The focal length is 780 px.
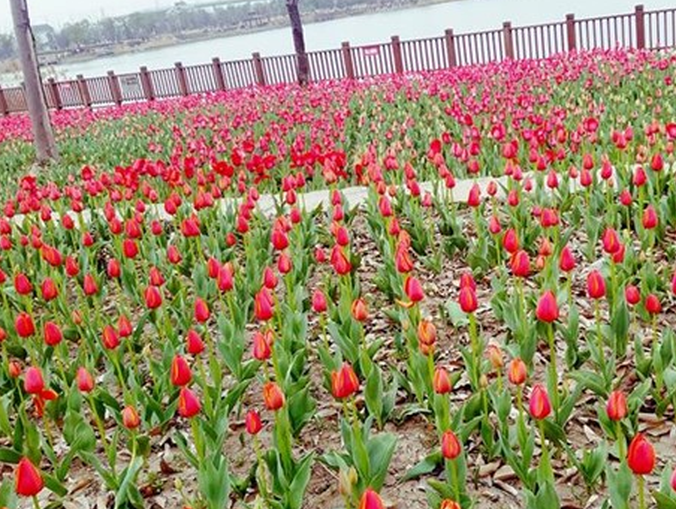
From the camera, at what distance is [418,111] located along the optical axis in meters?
12.5

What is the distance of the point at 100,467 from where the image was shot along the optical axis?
116 inches

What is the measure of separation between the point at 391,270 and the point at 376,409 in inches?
57.9

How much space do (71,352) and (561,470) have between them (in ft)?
10.5

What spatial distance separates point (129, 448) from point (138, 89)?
90.7 ft

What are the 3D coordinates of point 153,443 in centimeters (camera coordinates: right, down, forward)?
(-84, 86, 356)

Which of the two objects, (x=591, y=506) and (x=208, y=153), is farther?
(x=208, y=153)

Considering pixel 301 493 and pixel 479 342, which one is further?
pixel 479 342

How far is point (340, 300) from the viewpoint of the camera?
4.37 meters

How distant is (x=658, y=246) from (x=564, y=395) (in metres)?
2.20

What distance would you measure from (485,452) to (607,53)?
48.2 feet

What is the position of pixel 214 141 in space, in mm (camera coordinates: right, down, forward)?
(-1850, -1698, 11929)

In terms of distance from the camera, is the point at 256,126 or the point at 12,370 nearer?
the point at 12,370

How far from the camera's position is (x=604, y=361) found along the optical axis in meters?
3.28

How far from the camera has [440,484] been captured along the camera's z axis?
2459 millimetres

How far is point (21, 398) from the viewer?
12.5ft

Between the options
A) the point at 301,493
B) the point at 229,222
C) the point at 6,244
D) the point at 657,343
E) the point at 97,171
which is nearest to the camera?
the point at 301,493

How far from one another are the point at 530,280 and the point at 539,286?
1.47 feet

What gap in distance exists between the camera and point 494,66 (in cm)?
1719

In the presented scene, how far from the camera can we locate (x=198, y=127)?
14.2m

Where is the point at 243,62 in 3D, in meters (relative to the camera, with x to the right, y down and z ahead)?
(-3.26, -6.63, 27.38)

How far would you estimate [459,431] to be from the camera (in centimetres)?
284

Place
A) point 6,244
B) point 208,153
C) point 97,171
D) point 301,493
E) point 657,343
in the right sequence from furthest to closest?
point 97,171
point 208,153
point 6,244
point 657,343
point 301,493
